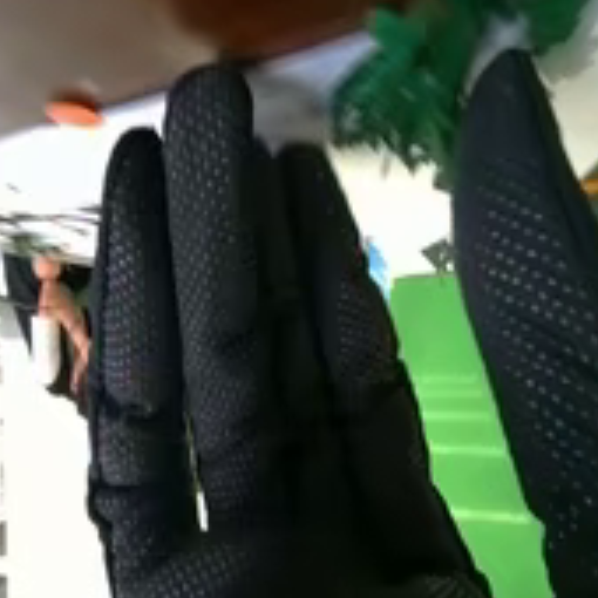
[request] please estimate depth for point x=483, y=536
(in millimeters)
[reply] 1260 millimeters
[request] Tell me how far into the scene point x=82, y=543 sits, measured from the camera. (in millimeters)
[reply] 3057 millimeters
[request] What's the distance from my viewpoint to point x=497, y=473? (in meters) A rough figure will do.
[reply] 1.25 meters
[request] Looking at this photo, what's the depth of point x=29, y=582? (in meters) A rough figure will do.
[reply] 3.15 meters
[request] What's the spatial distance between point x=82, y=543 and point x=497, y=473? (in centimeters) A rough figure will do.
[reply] 302 centimeters
